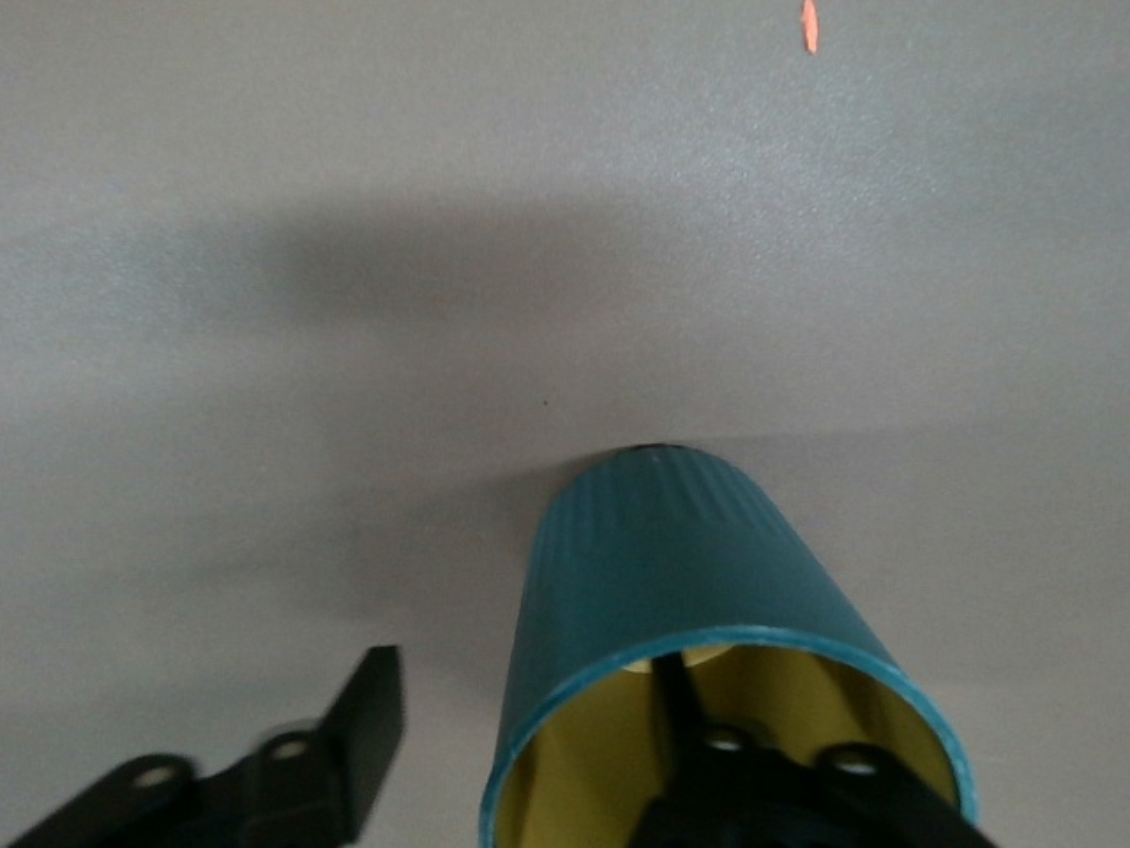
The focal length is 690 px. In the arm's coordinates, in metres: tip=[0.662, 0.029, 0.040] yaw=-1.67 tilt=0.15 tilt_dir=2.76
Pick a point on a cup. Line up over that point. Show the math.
Cup: at (707, 619)
Going straight down, the gripper lands at: (524, 675)
Gap right in the image ≈ 0.034 m
Gap up in the image ≈ 0.045 m
Image right, in the arm's axes = (cos(yaw), sin(yaw)) = (cos(-1.67), sin(-1.67)) = (-0.099, -0.995)
Image up, in the arm's axes = (-sin(yaw), cos(yaw)) = (0.995, -0.099)
Move = gap right · image right + gap up · image up = 0.034 · (-0.099, -0.995) + 0.045 · (0.995, -0.099) = (0.041, -0.038) m
New position = tip + move = (0.662, 0.029) + (0.041, -0.038) = (0.703, -0.009) m
Length of the move = √(0.041² + (-0.038)²) = 0.056 m
Lined up before the move (within 0.02 m)? 0.056 ≥ 0.02, so no
